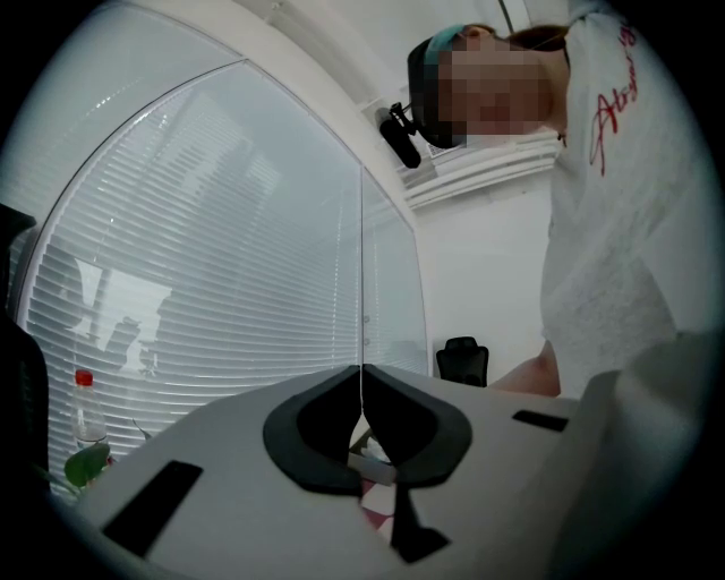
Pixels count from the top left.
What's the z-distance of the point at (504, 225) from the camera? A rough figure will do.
Around 1.6 metres.
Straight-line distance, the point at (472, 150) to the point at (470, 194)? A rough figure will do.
Just about 0.7 metres.
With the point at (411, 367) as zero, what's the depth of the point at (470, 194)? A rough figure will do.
0.7 metres behind.
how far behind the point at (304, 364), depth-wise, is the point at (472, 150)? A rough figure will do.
by 0.8 metres
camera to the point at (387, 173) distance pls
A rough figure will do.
Depth: 1.6 metres.
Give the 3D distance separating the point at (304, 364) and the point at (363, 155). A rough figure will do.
It comes to 1.5 metres.
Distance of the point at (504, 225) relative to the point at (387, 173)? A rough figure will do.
That's roughly 1.5 metres.
